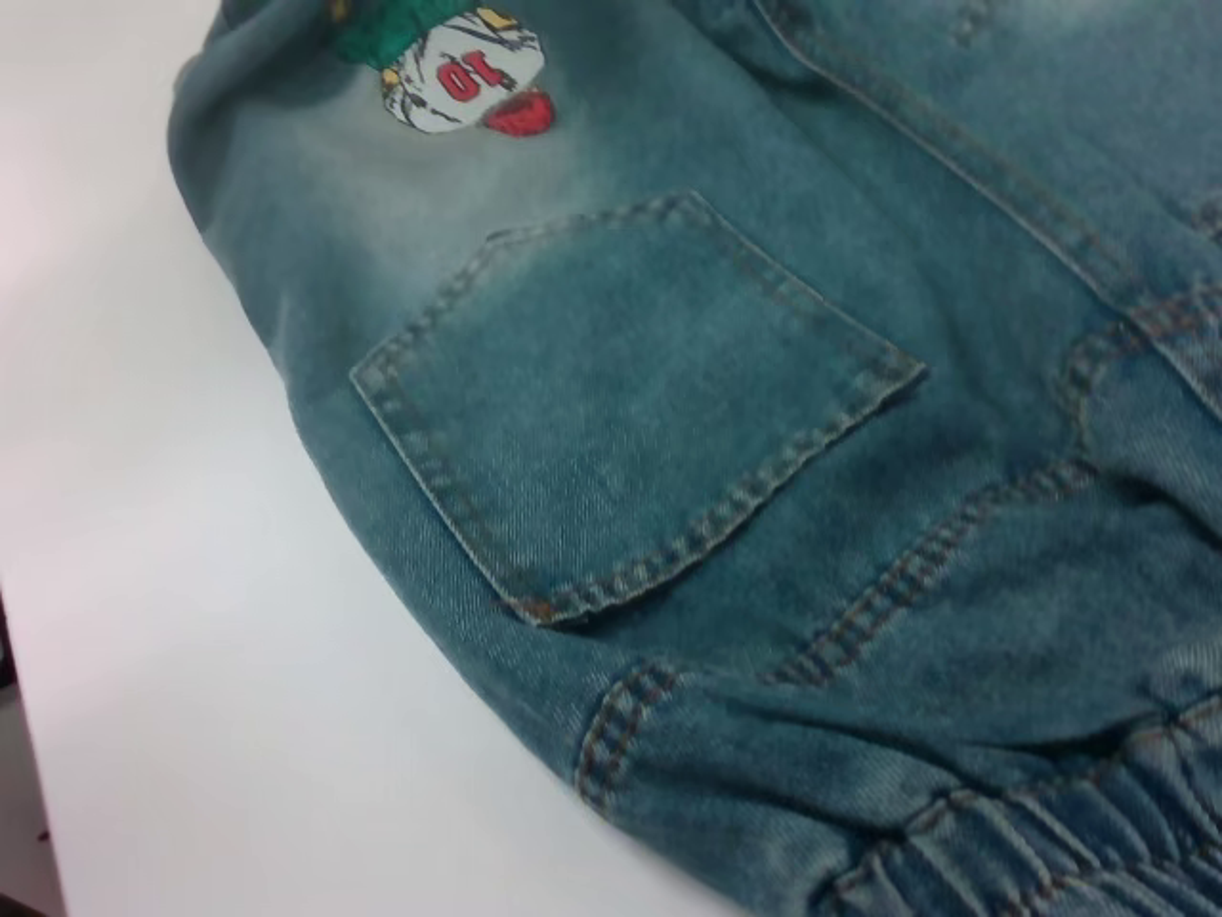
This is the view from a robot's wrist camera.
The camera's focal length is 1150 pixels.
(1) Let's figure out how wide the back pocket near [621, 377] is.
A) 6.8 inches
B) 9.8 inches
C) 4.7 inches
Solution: C)
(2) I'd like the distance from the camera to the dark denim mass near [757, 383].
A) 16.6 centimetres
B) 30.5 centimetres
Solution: B)
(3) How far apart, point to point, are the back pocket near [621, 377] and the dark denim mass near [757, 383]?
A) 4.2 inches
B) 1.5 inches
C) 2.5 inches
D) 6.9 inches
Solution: B)
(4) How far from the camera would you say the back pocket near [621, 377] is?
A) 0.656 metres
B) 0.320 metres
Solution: B)
